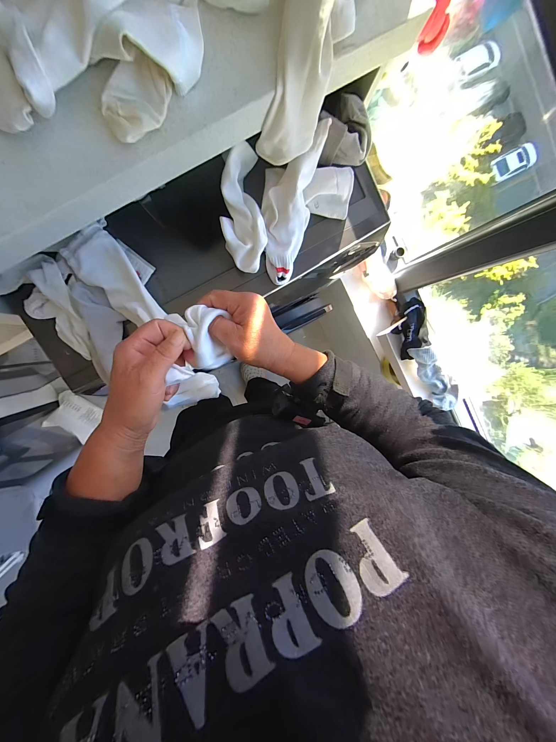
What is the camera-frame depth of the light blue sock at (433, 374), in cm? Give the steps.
Opposite edges: (420, 348), (452, 409)
Real size across the view ≈ 19.6 cm
Size in the image = sqrt((452 - 420)^2 + (409 - 348)^2) = 69 px
Focal length ≈ 270 px
Distance from the camera = focal length * real size / size in the image = 270 * 19.6 / 69 = 76.7 cm
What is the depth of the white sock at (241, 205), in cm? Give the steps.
Opposite edges: (233, 146), (249, 273)
Real size across the view ≈ 17.6 cm
Size in the image = sqrt((249 - 233)^2 + (273 - 146)^2) = 128 px
Distance from the camera = focal length * real size / size in the image = 270 * 17.6 / 128 = 37.1 cm
